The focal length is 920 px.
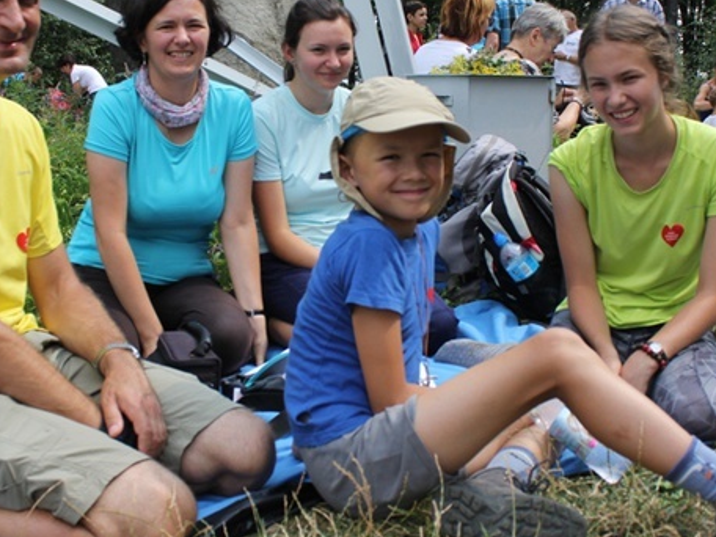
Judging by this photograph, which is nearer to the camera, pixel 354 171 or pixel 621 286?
pixel 354 171

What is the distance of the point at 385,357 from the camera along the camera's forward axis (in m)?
2.11

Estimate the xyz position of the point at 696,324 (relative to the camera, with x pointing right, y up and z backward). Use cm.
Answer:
(103, -17, -283)

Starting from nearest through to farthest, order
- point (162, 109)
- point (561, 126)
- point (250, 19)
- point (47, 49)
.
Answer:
point (162, 109), point (561, 126), point (250, 19), point (47, 49)

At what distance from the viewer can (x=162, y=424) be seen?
242cm

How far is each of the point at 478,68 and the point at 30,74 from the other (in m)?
5.33

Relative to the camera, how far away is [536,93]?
18.5ft

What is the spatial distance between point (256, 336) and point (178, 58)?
1.06 metres

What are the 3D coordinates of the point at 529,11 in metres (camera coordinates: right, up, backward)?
(1.16, 1.73, -6.17)

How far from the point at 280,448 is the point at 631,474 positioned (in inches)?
40.8

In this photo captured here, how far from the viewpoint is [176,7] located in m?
3.25

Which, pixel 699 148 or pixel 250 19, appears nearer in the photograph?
pixel 699 148

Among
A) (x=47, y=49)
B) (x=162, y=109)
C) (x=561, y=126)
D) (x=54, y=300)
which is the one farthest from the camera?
(x=47, y=49)

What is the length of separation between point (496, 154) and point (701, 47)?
649 inches

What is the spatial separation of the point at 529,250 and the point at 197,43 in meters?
1.74

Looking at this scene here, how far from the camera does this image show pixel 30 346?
88.5 inches

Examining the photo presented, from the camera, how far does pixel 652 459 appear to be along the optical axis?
1970mm

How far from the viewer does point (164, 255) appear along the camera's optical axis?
347 centimetres

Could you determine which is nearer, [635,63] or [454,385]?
[454,385]

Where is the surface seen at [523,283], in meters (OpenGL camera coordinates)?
(0.74, -0.07, -4.16)

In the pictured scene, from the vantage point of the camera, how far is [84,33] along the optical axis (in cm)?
1592

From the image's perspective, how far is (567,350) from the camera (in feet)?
6.46

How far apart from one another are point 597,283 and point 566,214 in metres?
0.26
